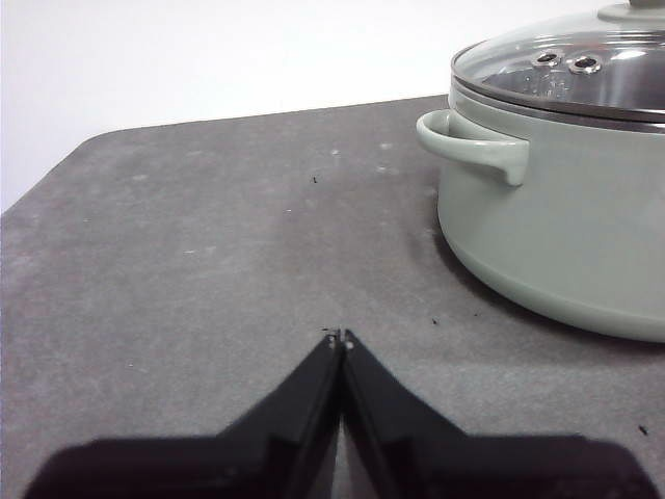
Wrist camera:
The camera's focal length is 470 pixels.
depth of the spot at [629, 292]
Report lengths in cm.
24.0 cm

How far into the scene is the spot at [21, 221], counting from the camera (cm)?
49.0 cm

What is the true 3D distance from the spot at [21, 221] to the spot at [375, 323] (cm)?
40.4 cm

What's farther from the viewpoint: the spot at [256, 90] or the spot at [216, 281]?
the spot at [256, 90]

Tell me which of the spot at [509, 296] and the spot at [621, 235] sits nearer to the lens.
the spot at [621, 235]

